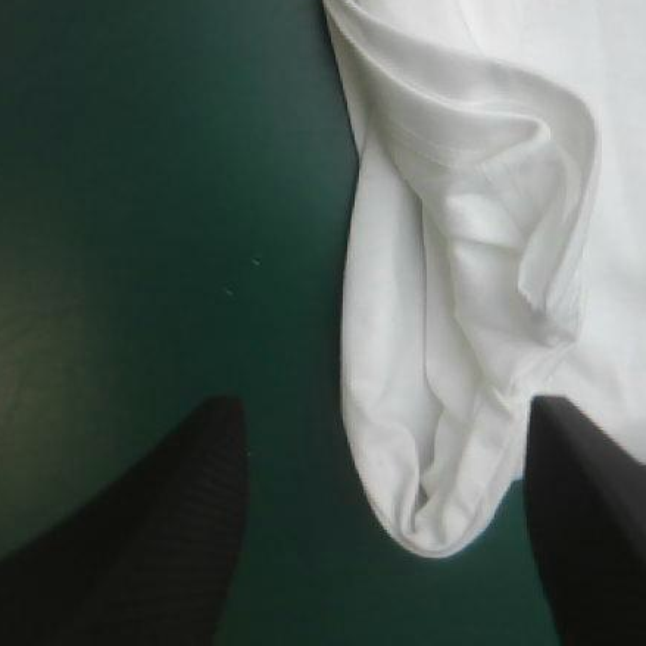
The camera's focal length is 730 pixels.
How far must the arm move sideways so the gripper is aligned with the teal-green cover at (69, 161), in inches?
4.0in left
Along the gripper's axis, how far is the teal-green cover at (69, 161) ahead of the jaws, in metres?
0.129m
